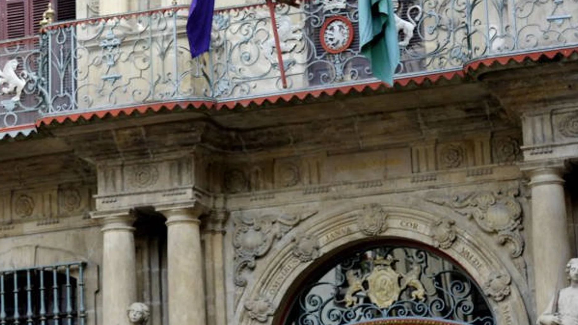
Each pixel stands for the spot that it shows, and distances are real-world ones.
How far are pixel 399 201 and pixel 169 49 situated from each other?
8.50 feet

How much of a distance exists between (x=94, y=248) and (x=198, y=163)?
1603 millimetres

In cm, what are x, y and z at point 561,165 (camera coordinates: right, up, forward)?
(240, -3, 1736)

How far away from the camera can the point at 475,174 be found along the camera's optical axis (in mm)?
18453

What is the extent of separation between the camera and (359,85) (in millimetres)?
17704

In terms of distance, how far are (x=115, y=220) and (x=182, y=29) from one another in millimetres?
1914

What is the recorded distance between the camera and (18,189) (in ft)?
65.2

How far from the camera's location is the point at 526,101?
17485 mm

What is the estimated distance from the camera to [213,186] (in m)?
19.1

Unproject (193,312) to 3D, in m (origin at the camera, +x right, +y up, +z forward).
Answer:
(-0.89, -1.39, 18.37)

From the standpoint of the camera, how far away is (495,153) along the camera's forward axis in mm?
18407

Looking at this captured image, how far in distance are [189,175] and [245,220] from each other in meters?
0.82

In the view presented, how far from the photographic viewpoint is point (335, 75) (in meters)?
18.1

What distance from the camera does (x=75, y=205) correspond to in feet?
64.7

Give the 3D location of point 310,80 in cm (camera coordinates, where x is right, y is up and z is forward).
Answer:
(20, 76, 1828)

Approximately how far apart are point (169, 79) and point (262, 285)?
7.20 ft

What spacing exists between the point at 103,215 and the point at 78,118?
106cm

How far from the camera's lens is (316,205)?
746 inches
